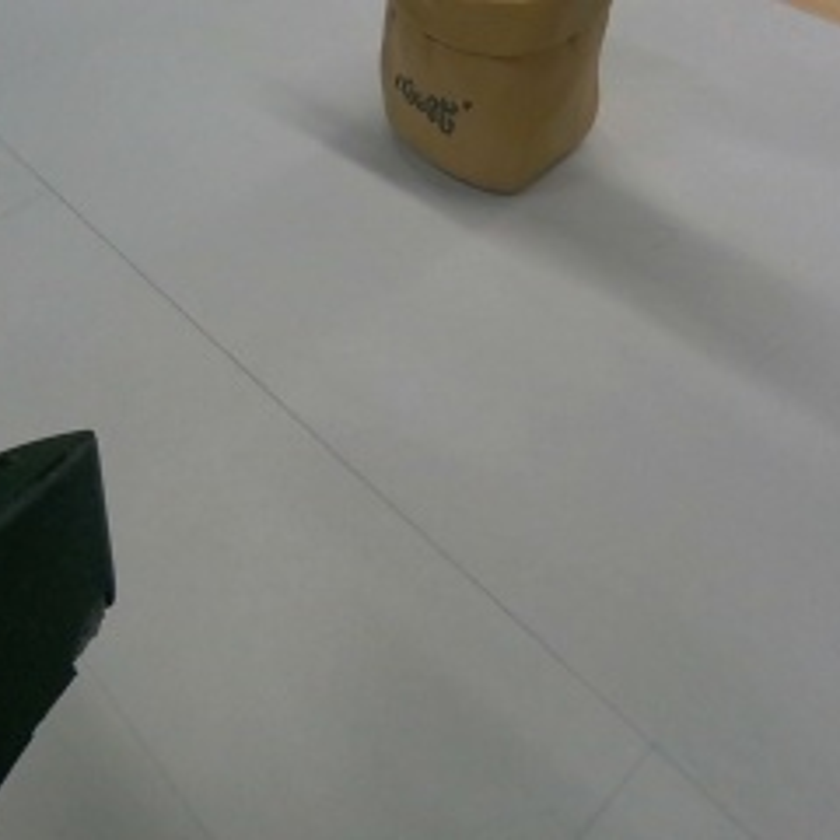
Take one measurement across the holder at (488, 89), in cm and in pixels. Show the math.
True size ≈ 8.0 cm
Edge pixels: (383, 98), (596, 98)
Apparent size = 596 − 383 = 213 px
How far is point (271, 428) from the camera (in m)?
0.246
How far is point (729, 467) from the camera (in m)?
0.227
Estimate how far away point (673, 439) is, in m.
0.233
